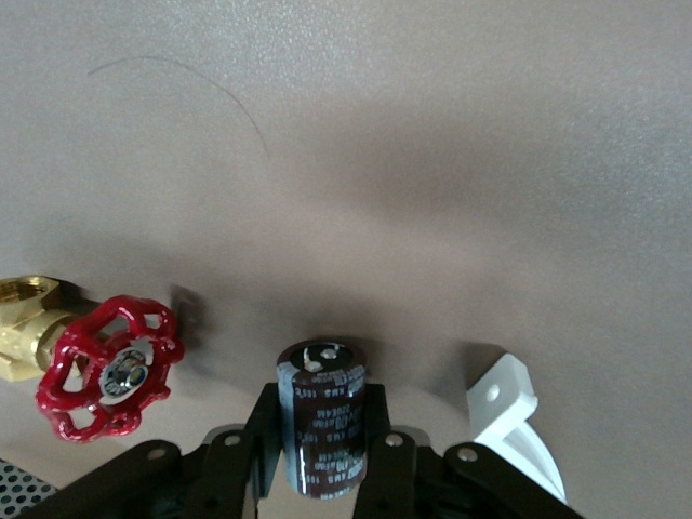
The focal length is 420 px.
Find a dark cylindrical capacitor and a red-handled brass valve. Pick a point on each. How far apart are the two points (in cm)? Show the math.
Dark cylindrical capacitor: pixel (321, 431), depth ≈ 13.0 cm
Red-handled brass valve: pixel (108, 368), depth ≈ 13.4 cm
Difference in the image plane ≈ 7.1 cm
Depth difference = 13.4 - 13.0 = 0.4 cm
Total distance = sqrt(difference in the image plane^2 + depth difference^2) = sqrt(7.1^2 + 0.4^2) = 7.1 cm
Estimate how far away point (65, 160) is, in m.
0.148
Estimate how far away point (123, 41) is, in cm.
13.1
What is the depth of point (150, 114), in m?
0.138
